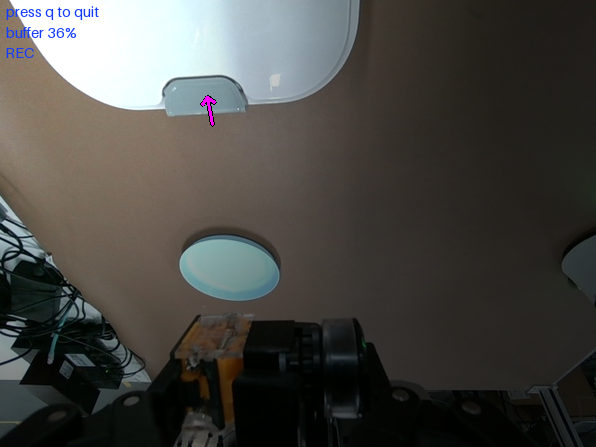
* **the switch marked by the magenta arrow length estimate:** 6.2 cm
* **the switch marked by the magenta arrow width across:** 2.8 cm
